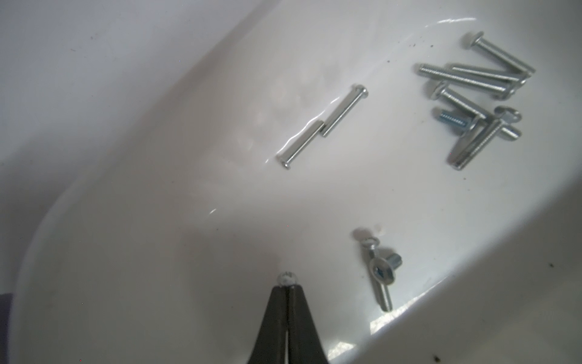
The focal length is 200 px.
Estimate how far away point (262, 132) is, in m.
0.124
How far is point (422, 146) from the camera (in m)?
0.109
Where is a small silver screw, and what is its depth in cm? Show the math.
Location: (508, 115)
Opposite edges: (455, 158), (513, 109)
Apparent size = sqrt((513 - 455)^2 + (158 - 109)^2) = 76 px
Physical size: about 3.6 cm
Depth = focal length * physical size / apparent size = 200 * 3.6 / 76 = 9.5 cm
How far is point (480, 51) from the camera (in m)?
0.109
